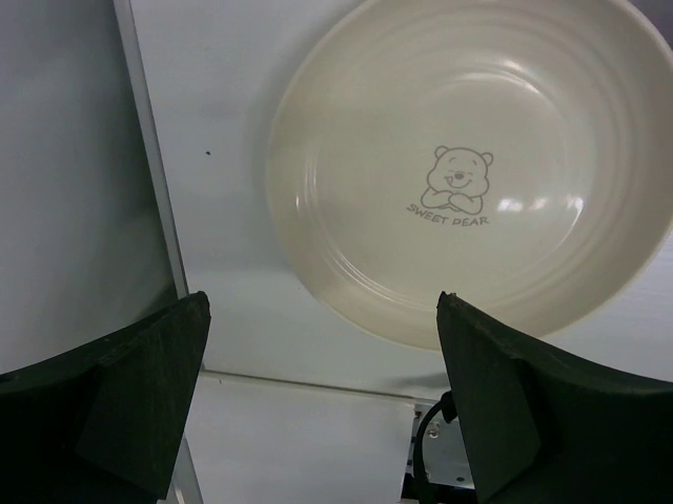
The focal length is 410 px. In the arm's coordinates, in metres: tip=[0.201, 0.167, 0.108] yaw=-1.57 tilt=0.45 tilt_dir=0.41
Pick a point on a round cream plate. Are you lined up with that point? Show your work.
Round cream plate: at (463, 158)
Spot straight below the gripper: (361, 208)
Gap right in the picture ≈ 0.054 m
Gap up in the picture ≈ 0.031 m
Picture right, in the arm's axes = (cos(yaw), sin(yaw)) = (cos(-1.57), sin(-1.57)) = (0.001, -1.000)
Picture up, in the arm's axes = (-sin(yaw), cos(yaw)) = (1.000, 0.001)
Move = gap right * picture right + gap up * picture up = 0.054 * (0.001, -1.000) + 0.031 * (1.000, 0.001) = (0.031, -0.054) m
Target = tip + move = (0.201, 0.167) + (0.031, -0.054) = (0.232, 0.113) m
Length of the move = sqrt(0.031^2 + (-0.054)^2) = 0.062 m
Lined up (within 0.02 m)? 0.062 >= 0.02, so no
